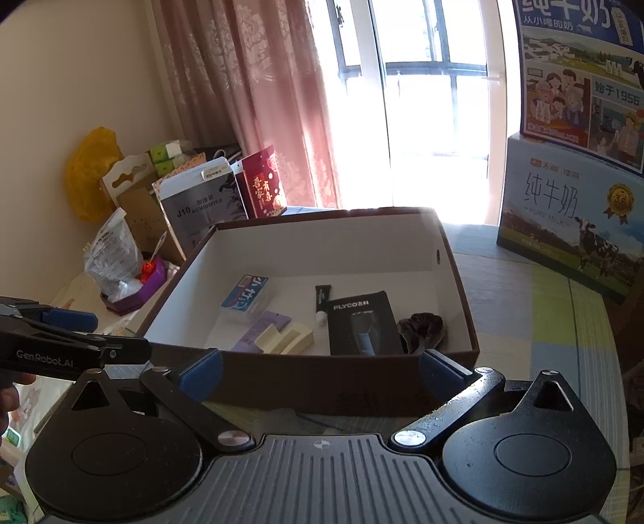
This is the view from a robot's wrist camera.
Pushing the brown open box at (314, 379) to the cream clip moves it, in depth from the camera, farther
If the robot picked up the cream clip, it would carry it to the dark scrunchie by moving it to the right in the frame.
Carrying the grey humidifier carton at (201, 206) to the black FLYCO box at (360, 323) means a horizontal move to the right in the frame.
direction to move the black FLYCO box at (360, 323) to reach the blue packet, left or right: left
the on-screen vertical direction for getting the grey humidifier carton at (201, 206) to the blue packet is down
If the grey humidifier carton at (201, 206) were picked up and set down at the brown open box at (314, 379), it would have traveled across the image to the right.
